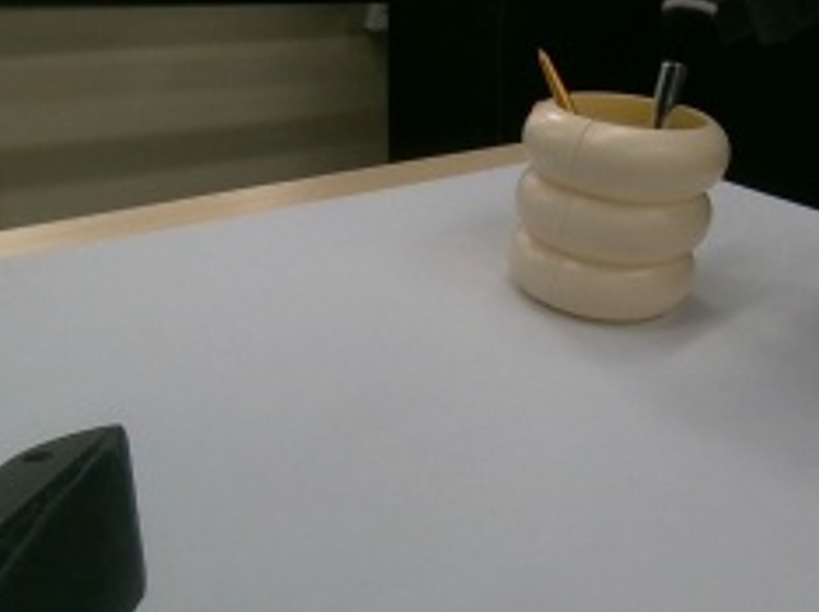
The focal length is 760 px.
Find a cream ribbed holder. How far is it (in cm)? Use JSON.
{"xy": [621, 176], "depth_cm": 35.3}
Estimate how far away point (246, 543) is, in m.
0.245
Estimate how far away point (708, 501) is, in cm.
28.0
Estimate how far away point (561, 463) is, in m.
0.294
